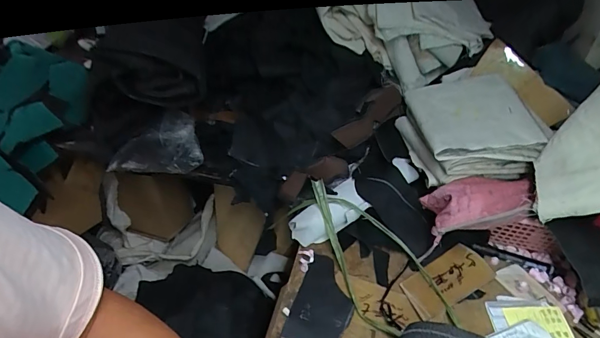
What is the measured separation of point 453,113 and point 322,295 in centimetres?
35.7

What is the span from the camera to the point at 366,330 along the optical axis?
520 mm

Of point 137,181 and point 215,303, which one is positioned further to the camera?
point 137,181

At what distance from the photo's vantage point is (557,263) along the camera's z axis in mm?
613

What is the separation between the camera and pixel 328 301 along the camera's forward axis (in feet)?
1.805

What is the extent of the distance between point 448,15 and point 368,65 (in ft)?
0.585

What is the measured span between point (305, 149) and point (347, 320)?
33.6 centimetres

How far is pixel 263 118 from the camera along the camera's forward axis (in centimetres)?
73.3

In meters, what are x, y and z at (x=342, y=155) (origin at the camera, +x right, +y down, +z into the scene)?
(0.079, -0.025, 0.708)

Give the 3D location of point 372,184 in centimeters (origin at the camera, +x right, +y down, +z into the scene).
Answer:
(12.8, 2.7, 66.8)

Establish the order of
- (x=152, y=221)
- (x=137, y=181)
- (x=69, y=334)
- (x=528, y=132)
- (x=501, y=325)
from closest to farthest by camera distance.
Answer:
(x=69, y=334)
(x=501, y=325)
(x=528, y=132)
(x=137, y=181)
(x=152, y=221)

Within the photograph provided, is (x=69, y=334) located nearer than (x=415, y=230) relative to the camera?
Yes

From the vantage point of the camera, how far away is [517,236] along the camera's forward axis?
0.604m

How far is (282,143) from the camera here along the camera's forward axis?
30.01 inches

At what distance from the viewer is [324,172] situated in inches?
27.15

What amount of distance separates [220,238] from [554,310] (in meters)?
0.783

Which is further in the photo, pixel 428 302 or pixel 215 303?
pixel 215 303

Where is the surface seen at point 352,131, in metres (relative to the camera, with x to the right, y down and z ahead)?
(0.092, -0.066, 0.658)

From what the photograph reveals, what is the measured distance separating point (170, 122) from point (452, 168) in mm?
542

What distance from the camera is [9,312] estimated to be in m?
0.206

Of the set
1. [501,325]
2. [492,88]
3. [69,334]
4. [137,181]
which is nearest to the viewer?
[69,334]

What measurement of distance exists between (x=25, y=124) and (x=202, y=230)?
0.496 m

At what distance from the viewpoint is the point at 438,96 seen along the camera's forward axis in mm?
645
